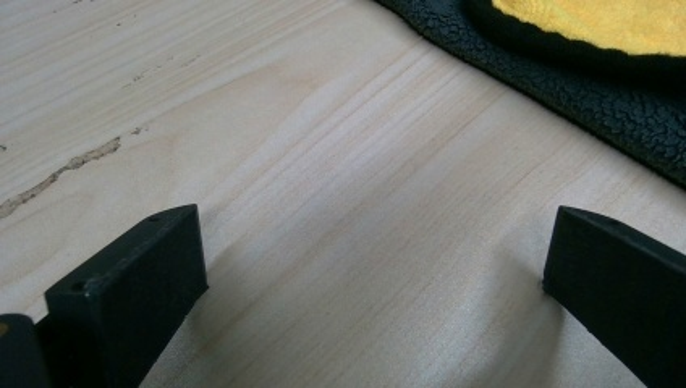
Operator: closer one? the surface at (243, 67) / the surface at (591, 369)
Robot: surface at (591, 369)
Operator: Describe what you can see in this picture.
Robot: Two black gripper fingers are spread apart over a light wooden surface with a crack on the left, and a black textured item with a fuzzy yellow part lies at the top right.
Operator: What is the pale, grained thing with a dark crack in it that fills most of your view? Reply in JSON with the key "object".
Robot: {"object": "wooden surface"}
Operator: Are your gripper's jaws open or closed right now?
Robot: Open, holding nothing
